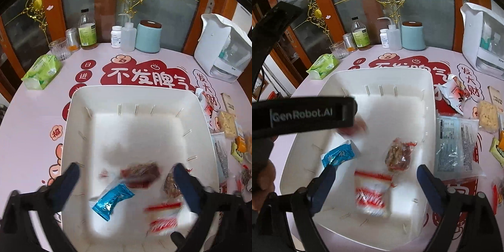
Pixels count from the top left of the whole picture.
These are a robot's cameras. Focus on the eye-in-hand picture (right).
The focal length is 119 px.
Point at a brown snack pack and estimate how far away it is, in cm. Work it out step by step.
Location: (399, 154)
Edge pixels: (387, 152), (410, 159)
Size in pixels = √((410 - 387)² + (159 - 152)²) = 24 px
True size ≈ 4.3 cm
Distance = focal length · true size / size in pixels = 119 · 4.3 / 24 = 21.3 cm
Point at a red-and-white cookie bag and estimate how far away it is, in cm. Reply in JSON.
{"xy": [373, 194], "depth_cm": 18.6}
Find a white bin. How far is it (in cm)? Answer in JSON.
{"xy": [431, 91], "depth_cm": 18.9}
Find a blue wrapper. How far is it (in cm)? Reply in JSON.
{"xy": [338, 155], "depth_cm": 23.1}
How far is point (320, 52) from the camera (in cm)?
68.9
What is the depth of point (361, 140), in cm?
26.0
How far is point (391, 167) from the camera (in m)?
0.20
